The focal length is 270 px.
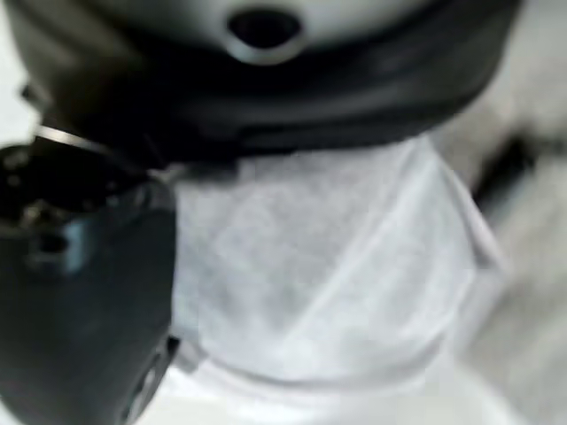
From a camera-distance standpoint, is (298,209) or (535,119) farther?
(535,119)

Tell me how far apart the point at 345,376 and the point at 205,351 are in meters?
0.053

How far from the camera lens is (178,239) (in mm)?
61

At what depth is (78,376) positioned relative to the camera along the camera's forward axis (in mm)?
39

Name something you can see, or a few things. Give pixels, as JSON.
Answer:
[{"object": "white cloth", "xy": [327, 275]}]

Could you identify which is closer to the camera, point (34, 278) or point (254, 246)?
point (34, 278)

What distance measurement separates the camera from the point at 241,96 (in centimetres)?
5.3

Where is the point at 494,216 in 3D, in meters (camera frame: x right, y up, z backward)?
(0.120, 0.003, -0.151)

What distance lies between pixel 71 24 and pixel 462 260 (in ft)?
0.387

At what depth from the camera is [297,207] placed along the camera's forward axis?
0.067 m

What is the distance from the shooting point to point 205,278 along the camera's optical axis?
64 millimetres

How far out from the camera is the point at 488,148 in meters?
0.143

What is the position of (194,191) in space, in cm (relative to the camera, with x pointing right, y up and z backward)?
(-2.0, 0.7, -6.2)

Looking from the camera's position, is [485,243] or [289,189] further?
[485,243]

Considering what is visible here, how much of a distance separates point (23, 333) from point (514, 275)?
0.212 m

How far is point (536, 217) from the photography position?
152 millimetres

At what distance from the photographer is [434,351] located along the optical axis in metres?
0.102

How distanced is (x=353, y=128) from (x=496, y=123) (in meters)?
0.127
